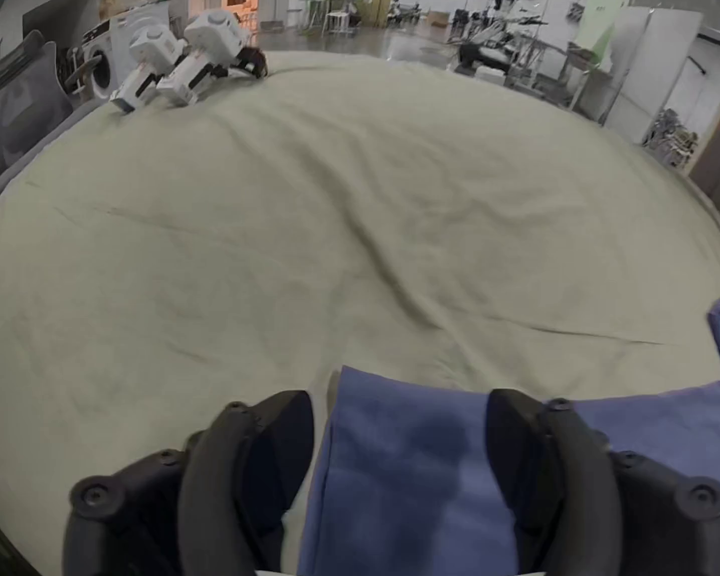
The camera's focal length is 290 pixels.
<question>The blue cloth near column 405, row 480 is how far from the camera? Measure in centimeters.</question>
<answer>Approximately 10.9 cm</answer>
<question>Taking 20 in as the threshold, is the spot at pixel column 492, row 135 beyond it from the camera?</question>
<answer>No</answer>
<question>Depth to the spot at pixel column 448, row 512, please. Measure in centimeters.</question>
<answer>Approximately 10.2 cm</answer>
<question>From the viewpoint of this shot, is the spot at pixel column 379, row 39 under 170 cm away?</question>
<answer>No</answer>
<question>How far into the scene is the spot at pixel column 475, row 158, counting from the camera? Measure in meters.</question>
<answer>Approximately 0.286 m</answer>
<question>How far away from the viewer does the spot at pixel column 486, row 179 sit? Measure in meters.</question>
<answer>Approximately 0.260 m</answer>
